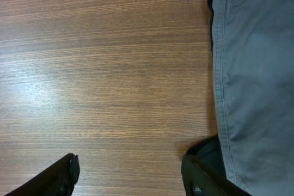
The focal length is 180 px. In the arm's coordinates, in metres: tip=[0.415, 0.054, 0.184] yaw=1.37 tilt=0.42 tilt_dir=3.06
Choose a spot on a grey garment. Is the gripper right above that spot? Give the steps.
Grey garment: at (262, 81)
Where the gripper would land: (137, 117)
Offset right in the picture ≈ 0.188 m
Offset up in the picture ≈ 0.059 m
Picture right, in the arm's axes = (cos(yaw), sin(yaw)) = (cos(1.37), sin(1.37)) = (0.199, 0.980)
Picture up, in the arm's axes = (-sin(yaw), cos(yaw)) = (-0.980, 0.199)
Move = offset right · picture right + offset up · picture up = 0.188 · (0.199, 0.980) + 0.059 · (-0.980, 0.199) = (-0.020, 0.196) m
Goal = tip + move = (0.415, 0.054) + (-0.020, 0.196) = (0.395, 0.250) m
Length of the move = √((-0.020)² + 0.196²) = 0.197 m
Lined up (within 0.02 m)? 0.197 ≥ 0.02, so no
